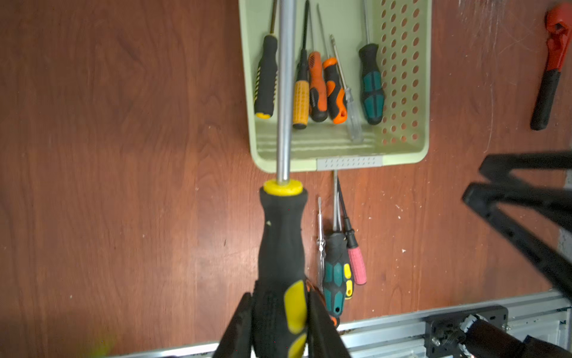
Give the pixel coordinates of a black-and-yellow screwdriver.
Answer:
(282, 241)

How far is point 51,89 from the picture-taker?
0.690ft

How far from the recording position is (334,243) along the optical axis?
0.914ft

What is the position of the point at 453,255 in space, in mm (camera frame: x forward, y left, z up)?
(378, -324, -125)

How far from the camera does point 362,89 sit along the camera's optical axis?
298 millimetres

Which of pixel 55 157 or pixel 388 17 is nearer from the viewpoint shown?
pixel 55 157

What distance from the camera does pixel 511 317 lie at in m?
0.418

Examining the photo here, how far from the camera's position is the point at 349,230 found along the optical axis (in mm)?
299

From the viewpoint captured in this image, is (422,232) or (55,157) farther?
(422,232)

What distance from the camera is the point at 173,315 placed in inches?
10.10

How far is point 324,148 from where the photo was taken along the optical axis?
291mm

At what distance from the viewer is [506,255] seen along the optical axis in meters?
0.416

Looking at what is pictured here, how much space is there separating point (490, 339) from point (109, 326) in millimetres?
572

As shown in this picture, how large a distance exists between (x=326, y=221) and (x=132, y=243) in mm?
253

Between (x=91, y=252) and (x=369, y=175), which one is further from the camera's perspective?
(x=369, y=175)

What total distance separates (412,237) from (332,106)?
0.254 m

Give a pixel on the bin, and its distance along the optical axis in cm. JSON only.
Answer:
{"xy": [402, 77], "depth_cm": 26.3}

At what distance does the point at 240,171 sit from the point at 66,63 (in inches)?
8.19

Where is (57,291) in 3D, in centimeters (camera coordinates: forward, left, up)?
(22.4, 25.1, -11.1)
